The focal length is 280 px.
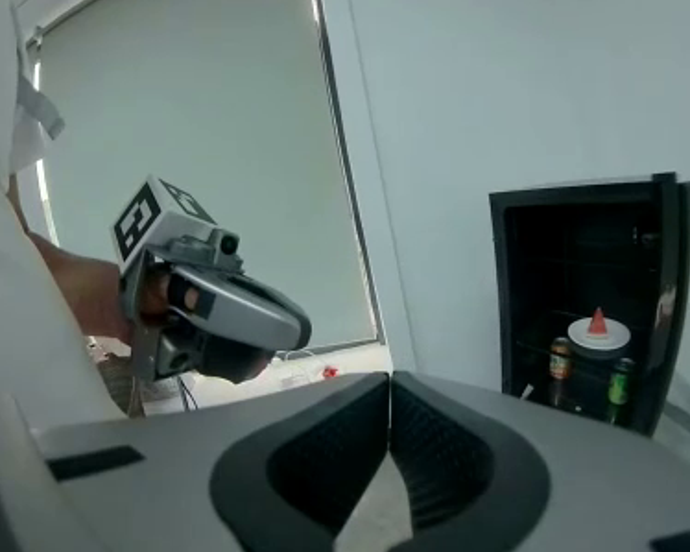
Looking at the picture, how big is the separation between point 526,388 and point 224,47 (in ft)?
5.772

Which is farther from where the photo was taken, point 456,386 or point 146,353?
point 146,353

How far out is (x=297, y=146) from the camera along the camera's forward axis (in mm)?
1103

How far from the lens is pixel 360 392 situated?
96 mm

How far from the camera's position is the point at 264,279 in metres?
1.257

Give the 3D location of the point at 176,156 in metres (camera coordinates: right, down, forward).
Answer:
(-0.776, -0.510, 1.125)

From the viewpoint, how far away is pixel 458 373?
1.110 metres

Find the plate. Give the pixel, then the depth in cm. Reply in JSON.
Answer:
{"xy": [615, 338], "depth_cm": 47.2}

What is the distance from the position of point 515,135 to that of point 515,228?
1.863ft

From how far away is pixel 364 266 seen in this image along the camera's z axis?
122.2cm

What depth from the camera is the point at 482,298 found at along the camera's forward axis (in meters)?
1.019

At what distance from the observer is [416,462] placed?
9.0cm

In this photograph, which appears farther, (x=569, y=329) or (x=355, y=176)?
(x=355, y=176)

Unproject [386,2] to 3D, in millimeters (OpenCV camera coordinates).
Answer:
(112, -1023, 757)

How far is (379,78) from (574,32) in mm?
882

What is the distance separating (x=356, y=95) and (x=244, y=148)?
54.1cm

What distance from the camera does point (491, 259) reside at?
0.979 m
